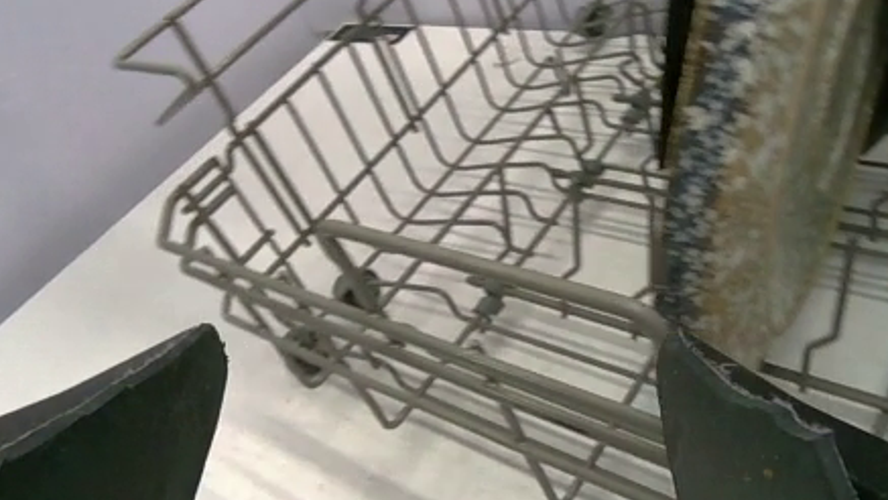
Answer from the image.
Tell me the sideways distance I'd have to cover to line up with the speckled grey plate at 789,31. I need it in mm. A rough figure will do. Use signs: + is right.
+90
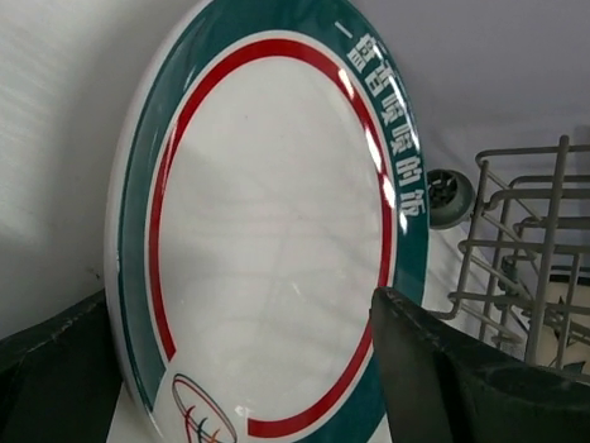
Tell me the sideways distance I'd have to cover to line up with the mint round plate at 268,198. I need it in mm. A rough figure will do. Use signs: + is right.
+5
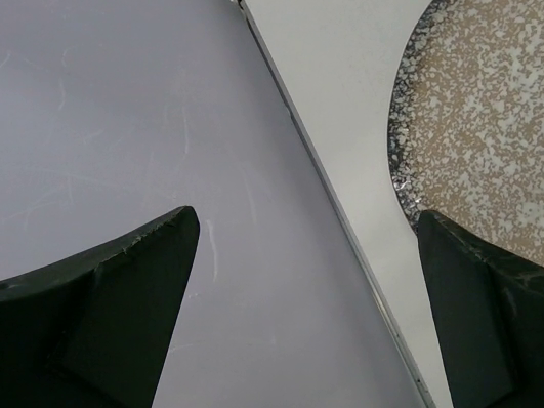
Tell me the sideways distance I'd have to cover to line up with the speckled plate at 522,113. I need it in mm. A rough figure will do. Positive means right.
+163
